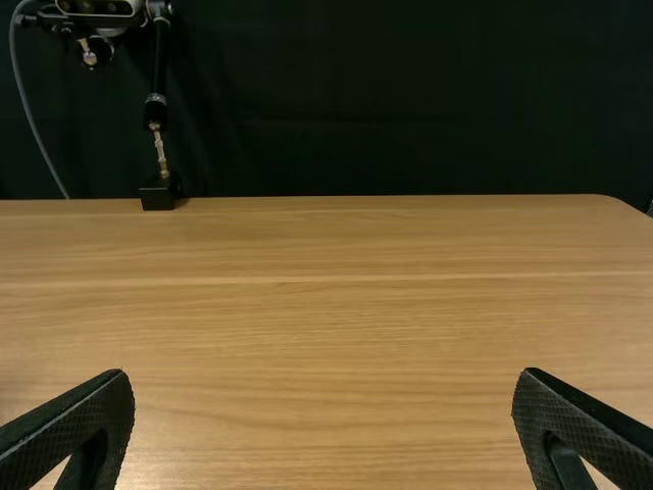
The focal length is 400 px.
**Question:** Would you say pixel (188, 105) sits under 40 cm away from the camera?
**Answer:** no

**Question:** For the log: distance between pixel (188, 105) and pixel (77, 445)? In centimeters, please. A rough figure will do. Just the number.
**Answer:** 71

**Question:** Guess how far pixel (393, 115) is from the lens. In centimeters, please. A rough figure will do. Just the number.
**Answer:** 70

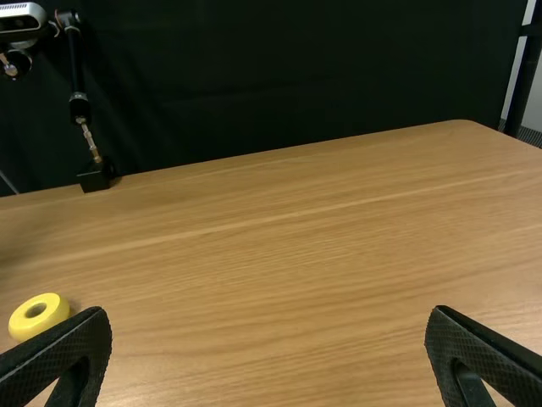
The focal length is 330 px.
**Question:** Would you say pixel (177, 86) sits under 100 cm away from the camera?
**Answer:** yes

**Question:** For the log: distance between pixel (124, 291) and pixel (47, 263)? In centimeters, please. A rough figure will do. Just the number.
**Answer:** 14

**Question:** Guess how far pixel (406, 125) is from the lens. In centimeters, please. A rough figure will do. Just the number.
**Answer:** 77

